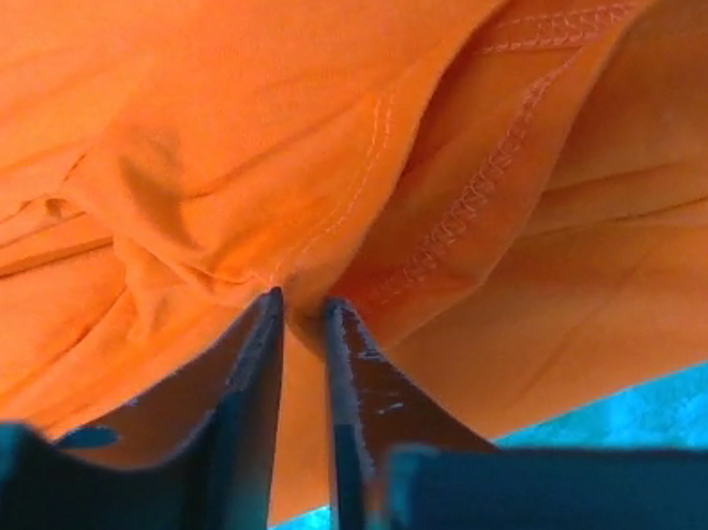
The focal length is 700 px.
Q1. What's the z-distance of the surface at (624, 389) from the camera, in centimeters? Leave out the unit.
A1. 19.5

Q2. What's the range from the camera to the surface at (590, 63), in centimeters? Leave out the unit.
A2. 14.8

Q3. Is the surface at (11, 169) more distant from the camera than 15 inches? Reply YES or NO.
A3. NO

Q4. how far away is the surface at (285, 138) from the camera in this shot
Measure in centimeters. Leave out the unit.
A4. 16.7

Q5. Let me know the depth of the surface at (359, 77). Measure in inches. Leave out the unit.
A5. 6.5

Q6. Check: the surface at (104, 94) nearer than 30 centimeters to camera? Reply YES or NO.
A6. YES

